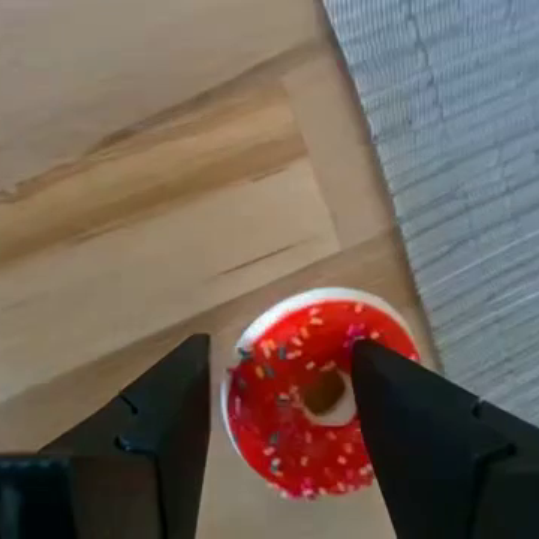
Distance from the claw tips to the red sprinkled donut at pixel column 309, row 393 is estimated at 1.1 cm.
